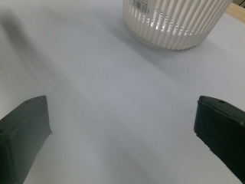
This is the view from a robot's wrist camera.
As the crow flies, the basket at (174, 20) to the surface at (110, 94) is 12 centimeters.
As the crow flies, the surface at (2, 20) to the surface at (214, 89) is 34 centimeters.
Measured point to point, the surface at (167, 167) and the surface at (191, 56) are 16 centimeters apart.
As far as I can tell, the surface at (110, 94) is 20 centimeters from the camera.
Looking at the surface at (2, 20) and the basket at (174, 20), the one further back is the surface at (2, 20).
From the camera's viewpoint, the closer of the surface at (214, 89) and the surface at (167, 167) is the surface at (167, 167).
The surface at (181, 53) is at a depth of 26 centimeters.
